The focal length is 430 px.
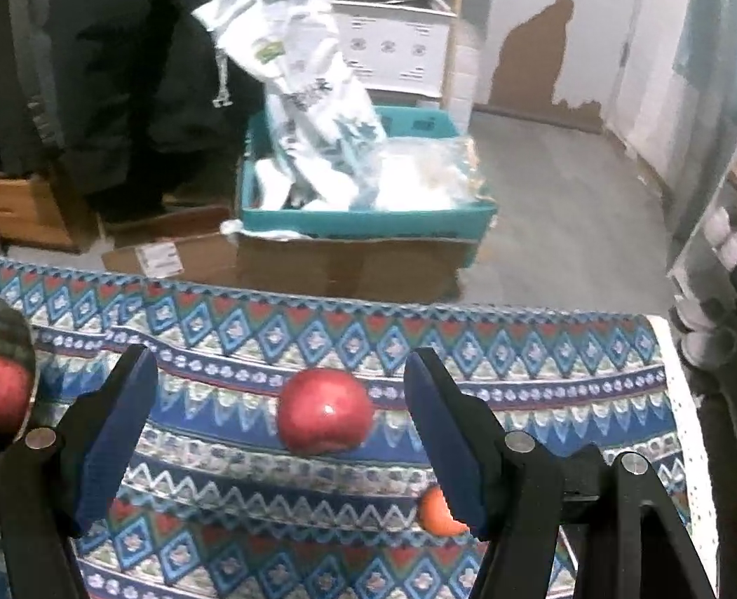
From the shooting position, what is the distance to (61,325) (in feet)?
1.16

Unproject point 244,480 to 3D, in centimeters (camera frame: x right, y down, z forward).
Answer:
(-9.0, 14.4, 30.9)

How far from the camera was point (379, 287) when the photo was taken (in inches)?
26.00

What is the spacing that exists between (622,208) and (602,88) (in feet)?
1.98

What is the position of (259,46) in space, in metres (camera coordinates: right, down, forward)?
(-0.125, -0.311, 0.456)

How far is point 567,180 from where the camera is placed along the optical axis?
4.398 ft

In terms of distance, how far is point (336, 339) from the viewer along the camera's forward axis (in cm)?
38.7

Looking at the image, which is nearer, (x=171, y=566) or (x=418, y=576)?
(x=171, y=566)

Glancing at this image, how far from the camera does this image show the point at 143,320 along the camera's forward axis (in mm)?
346

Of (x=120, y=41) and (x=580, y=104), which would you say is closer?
(x=120, y=41)

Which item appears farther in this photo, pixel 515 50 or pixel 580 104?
pixel 580 104

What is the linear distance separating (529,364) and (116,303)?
1.342ft

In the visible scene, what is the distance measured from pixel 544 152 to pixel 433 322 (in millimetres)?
1314

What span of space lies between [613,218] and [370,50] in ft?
3.28

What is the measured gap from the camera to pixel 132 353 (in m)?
0.10

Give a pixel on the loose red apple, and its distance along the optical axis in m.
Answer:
(327,412), 0.291 m

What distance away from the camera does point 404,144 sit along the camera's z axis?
0.56 m

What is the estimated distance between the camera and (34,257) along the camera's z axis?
0.82 metres
